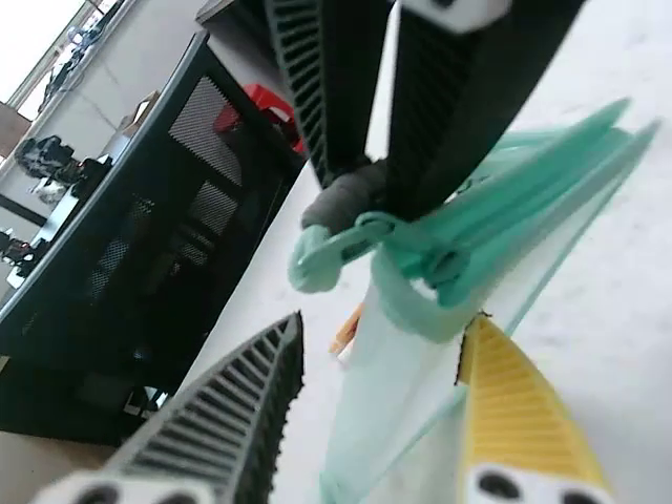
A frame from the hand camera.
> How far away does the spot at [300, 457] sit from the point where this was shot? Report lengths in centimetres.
Somewhere near 39.0 centimetres.
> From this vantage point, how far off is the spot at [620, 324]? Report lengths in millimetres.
I'd estimate 267 millimetres.
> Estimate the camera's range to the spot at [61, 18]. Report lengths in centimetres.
Maybe 229.6 centimetres.
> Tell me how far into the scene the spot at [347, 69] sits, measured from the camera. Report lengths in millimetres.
Its depth is about 116 millimetres.
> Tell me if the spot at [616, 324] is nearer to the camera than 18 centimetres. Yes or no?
No
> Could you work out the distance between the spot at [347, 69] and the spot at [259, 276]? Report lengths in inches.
Roughly 19.2 inches.
